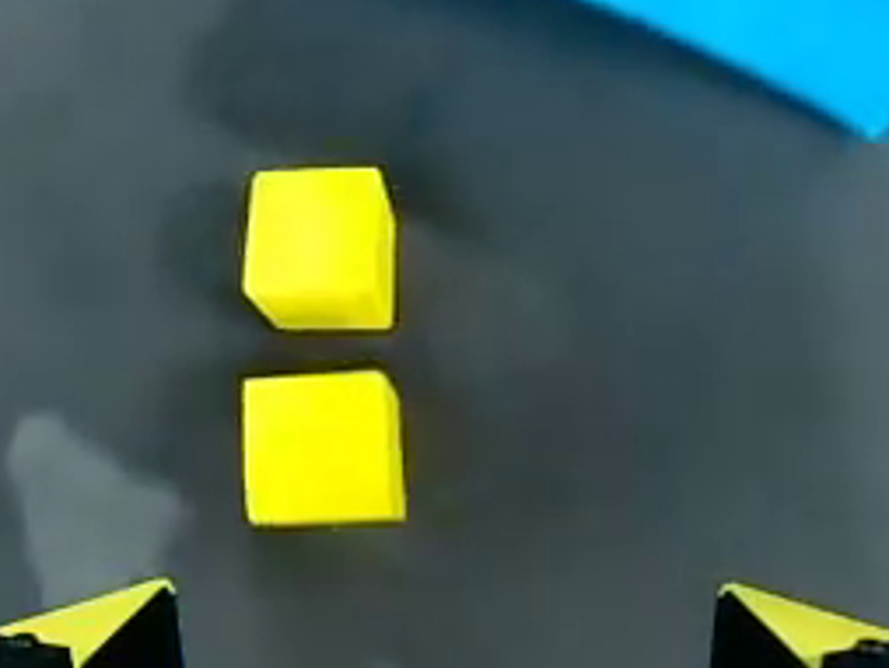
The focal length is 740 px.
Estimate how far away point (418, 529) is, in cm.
17.2
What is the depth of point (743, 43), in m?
0.189
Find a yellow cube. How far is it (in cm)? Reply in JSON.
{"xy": [320, 431], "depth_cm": 14.9}
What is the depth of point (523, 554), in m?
0.170
